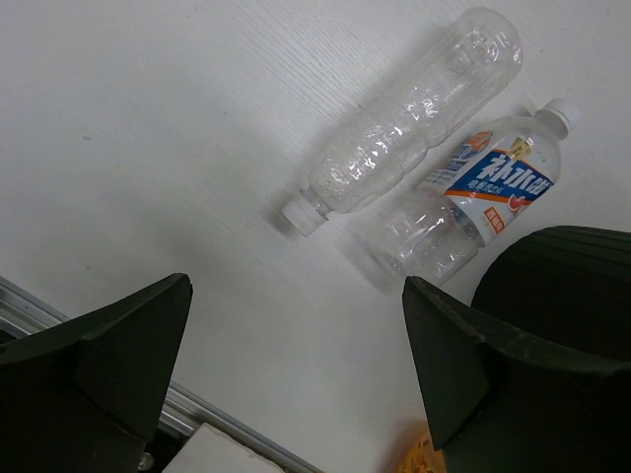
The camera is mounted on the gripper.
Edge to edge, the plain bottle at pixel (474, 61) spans 57 millimeters.
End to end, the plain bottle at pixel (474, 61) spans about 210 millimeters.
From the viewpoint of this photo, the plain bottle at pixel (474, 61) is 293 millimeters away.
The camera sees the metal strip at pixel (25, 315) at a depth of 318 millimeters.
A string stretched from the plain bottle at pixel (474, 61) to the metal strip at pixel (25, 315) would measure 414 millimeters.
